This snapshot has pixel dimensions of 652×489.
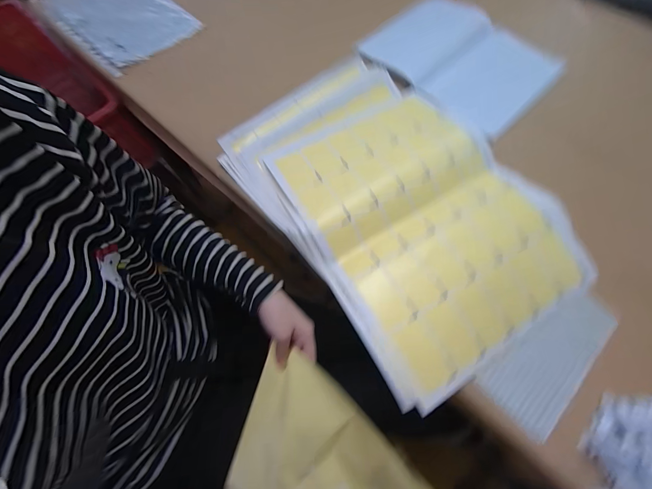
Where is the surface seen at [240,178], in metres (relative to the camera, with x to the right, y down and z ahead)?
(-0.142, -0.110, 0.482)

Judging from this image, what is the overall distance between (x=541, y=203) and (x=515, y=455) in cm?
81.6

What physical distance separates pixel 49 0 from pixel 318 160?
0.762m

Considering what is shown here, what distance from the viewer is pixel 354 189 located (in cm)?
44.8

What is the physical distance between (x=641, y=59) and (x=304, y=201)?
0.612 m

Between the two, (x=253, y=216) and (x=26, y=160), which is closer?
(x=26, y=160)

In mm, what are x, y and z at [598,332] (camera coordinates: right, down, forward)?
(353, 114, 376)

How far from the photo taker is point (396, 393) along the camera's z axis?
1.142 ft

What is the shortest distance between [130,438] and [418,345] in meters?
0.371

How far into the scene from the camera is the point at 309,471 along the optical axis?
1.241 ft

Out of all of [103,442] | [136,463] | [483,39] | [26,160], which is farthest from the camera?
[483,39]

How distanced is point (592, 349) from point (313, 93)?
564mm

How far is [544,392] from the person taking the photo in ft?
1.173

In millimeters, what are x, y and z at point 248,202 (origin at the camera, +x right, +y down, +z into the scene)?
(-130, -71, 487)

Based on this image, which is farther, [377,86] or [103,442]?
[377,86]

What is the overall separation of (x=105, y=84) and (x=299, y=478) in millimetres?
817

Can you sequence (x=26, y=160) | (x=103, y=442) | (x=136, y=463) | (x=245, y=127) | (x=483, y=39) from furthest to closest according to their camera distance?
(x=483, y=39) > (x=245, y=127) > (x=136, y=463) > (x=103, y=442) > (x=26, y=160)

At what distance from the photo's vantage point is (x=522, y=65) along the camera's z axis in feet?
1.932

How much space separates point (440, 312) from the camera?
377 millimetres

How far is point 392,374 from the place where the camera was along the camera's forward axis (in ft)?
1.164

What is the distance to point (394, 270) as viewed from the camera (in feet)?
1.330

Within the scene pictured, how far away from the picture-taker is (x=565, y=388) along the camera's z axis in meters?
0.359

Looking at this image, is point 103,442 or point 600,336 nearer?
point 103,442
